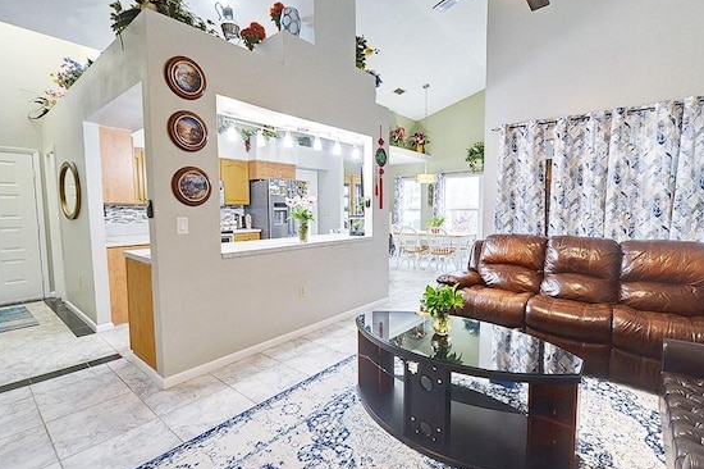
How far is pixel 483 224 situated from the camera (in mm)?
4205

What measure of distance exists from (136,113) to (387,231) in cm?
288

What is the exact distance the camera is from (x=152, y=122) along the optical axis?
2.27 metres

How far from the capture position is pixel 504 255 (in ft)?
10.8

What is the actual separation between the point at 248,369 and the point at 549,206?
3.40 meters

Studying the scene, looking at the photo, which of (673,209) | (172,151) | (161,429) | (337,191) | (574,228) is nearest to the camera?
(161,429)

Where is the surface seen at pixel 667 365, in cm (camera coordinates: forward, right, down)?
(169, 162, 67)

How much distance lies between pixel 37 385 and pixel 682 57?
234 inches

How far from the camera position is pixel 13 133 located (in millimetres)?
4639

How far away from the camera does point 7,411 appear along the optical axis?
2210 millimetres

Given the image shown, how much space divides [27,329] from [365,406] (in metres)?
3.84

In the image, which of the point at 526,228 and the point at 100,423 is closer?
the point at 100,423

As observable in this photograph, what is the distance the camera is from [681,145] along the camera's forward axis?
294cm

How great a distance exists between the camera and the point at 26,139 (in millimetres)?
4729

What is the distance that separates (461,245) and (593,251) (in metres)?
3.47

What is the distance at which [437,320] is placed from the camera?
2.03 meters

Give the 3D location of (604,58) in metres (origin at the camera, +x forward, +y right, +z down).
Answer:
(3.37, 2.56, -1.77)

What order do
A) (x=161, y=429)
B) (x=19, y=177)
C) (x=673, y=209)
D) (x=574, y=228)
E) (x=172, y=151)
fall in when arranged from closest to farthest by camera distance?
(x=161, y=429) → (x=172, y=151) → (x=673, y=209) → (x=574, y=228) → (x=19, y=177)

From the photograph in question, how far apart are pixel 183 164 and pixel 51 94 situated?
3428 mm

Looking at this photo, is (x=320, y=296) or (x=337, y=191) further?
(x=337, y=191)

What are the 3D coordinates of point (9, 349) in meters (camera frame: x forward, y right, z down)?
(3.21, -3.09, 1.04)

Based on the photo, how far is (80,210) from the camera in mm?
3691

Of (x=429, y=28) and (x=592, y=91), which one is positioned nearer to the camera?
(x=592, y=91)
